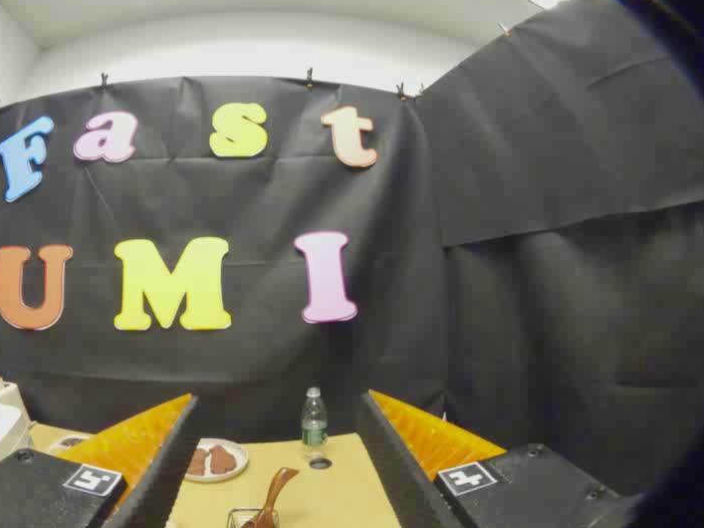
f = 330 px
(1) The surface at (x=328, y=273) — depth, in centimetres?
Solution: 105.0 centimeters
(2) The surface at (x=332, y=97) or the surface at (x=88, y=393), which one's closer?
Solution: The surface at (x=88, y=393)
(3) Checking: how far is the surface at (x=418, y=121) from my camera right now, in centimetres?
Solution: 128.1 centimeters
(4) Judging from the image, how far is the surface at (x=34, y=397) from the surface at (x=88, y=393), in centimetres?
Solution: 23.5 centimeters
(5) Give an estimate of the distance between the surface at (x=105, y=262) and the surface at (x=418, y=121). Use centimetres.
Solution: 138.4 centimeters
